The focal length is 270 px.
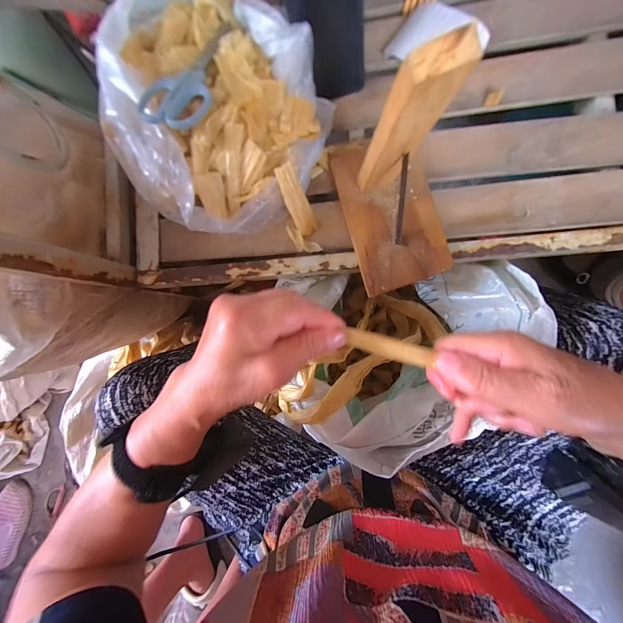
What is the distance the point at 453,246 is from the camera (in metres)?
0.324

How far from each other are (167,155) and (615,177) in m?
0.490

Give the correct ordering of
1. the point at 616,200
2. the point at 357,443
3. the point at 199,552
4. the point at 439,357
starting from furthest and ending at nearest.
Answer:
the point at 199,552 → the point at 616,200 → the point at 357,443 → the point at 439,357

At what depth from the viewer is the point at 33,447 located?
758mm

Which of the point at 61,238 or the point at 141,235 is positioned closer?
the point at 61,238

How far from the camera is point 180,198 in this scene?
277 mm

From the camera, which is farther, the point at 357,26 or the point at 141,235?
the point at 141,235

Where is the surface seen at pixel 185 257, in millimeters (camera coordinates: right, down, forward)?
(-165, -72, 356)

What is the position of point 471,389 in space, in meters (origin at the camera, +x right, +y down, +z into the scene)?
(0.097, 0.048, 0.164)

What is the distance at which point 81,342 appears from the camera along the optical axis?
379 millimetres

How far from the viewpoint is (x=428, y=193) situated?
1.032ft

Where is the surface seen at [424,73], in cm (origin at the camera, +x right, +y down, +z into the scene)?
(6.3, -13.2, 15.0)

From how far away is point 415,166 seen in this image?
12.44 inches

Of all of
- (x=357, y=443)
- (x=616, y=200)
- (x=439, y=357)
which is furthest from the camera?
(x=616, y=200)

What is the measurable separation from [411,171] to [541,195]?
0.151 m

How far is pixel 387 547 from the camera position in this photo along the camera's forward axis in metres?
0.230

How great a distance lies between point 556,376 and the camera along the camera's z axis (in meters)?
0.152

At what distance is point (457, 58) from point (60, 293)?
0.426 metres

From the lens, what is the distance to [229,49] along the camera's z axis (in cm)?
28.4

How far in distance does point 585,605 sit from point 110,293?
1097mm

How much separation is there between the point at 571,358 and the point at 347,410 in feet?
0.608

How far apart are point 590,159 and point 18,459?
1.332 m

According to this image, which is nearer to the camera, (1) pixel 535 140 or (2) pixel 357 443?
(2) pixel 357 443
